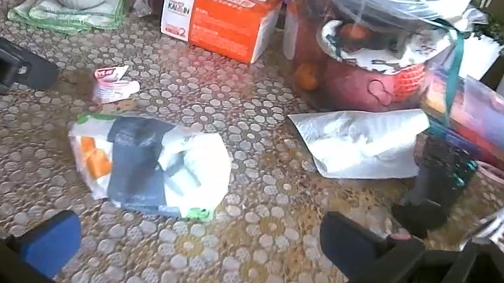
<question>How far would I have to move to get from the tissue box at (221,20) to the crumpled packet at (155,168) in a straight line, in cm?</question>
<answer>They're about 25.6 cm apart.</answer>
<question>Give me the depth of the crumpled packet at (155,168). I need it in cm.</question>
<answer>Roughly 24.1 cm from the viewpoint.</answer>
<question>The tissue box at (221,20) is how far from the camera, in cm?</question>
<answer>Its depth is about 43.8 cm.</answer>
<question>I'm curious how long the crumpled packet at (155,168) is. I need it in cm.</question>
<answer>Estimated 11.3 cm.</answer>
